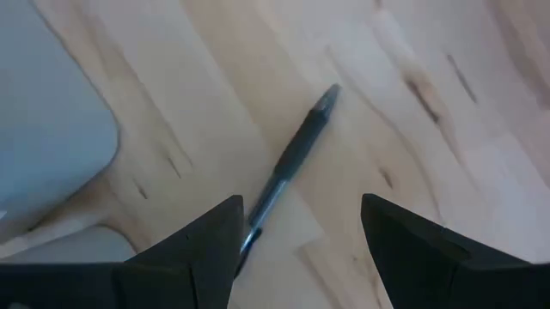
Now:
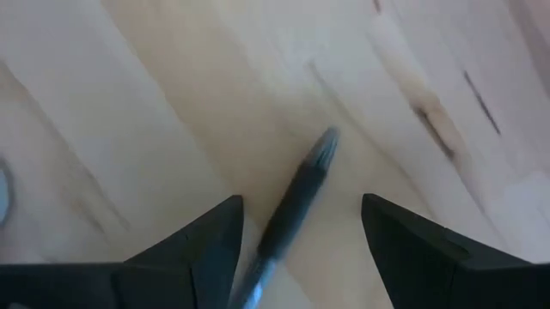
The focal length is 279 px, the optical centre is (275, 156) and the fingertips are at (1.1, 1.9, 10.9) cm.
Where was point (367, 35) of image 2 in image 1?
[370, 27]
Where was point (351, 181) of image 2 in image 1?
[353, 133]
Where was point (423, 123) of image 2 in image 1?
[413, 93]
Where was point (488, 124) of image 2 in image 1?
[467, 96]
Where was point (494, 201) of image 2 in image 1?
[472, 157]
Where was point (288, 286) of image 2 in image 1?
[297, 206]
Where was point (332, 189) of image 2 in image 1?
[336, 136]
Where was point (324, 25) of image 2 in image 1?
[338, 20]
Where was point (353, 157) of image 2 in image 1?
[356, 115]
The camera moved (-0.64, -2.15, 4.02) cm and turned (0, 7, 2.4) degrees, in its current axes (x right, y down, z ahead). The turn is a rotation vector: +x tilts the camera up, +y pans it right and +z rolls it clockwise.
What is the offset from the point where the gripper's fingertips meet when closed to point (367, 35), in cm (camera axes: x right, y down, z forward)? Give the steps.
Match in image 1: (370, 27)
Lens distortion: small
With the camera's turn undone = (370, 27) rotated by (0, -7, -2.4) degrees = (328, 28)
Parallax in x = 328 - 367 = -39 px
Pixels from centre = 328 - 275 = 53 px
Depth = (focal length · move right - pixels from centre · move ahead) / parallax = (279 · (-0.64) - 53 · 4.02) / (-39) = (-178.56 - 213.06) / (-39) = -391.62 / (-39) = 10.0 cm
Right of the camera = (x - centre x) · depth / focal length = (367 - 275) · 10.0 / 279 = 3.3 cm
Down from the camera = (y - centre y) · depth / focal length = (35 - 156) · 10.0 / 279 = -4.3 cm
From the fingertips = (right, down, depth) - fingertips = (3.3, -4.3, 10.0) - (1.1, 1.9, 10.9) = (2.2, -6.2, -0.9) cm
Would the fingertips close on that exact spot? no
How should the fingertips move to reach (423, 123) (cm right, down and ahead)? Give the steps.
Match in image 1: (413, 93)
Lens distortion: small
With the camera's turn undone = (413, 93) rotated by (0, -7, -2.4) degrees = (370, 91)
Parallax in x = 370 - 423 = -53 px
Pixels from centre = 370 - 275 = 95 px
Depth = (focal length · move right - pixels from centre · move ahead) / parallax = (279 · (-0.64) - 95 · 4.02) / (-53) = (-178.56 - 381.9) / (-53) = -560.46 / (-53) = 10.6 cm
Right of the camera = (x - centre x) · depth / focal length = (423 - 275) · 10.6 / 279 = 5.6 cm
Down from the camera = (y - centre y) · depth / focal length = (123 - 156) · 10.6 / 279 = -1.3 cm
From the fingertips = (right, down, depth) - fingertips = (5.6, -1.3, 10.6) - (1.1, 1.9, 10.9) = (4.5, -3.2, -0.3) cm
Would the fingertips close on that exact spot? no
